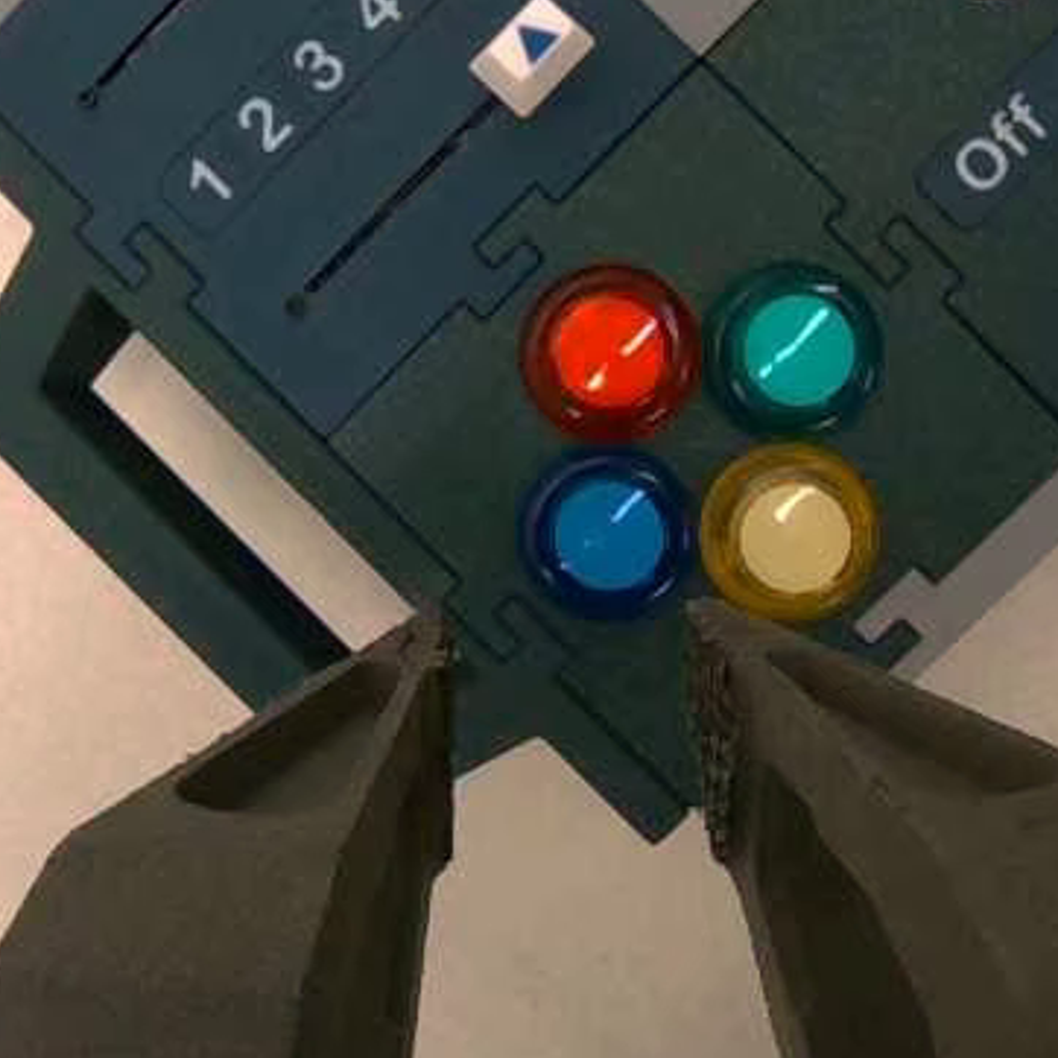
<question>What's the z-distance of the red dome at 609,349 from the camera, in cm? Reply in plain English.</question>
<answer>The camera sees the red dome at 609,349 at a depth of 22.6 cm.</answer>
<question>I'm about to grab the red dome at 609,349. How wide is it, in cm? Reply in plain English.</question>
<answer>The real width of the red dome at 609,349 is roughly 3.2 cm.</answer>
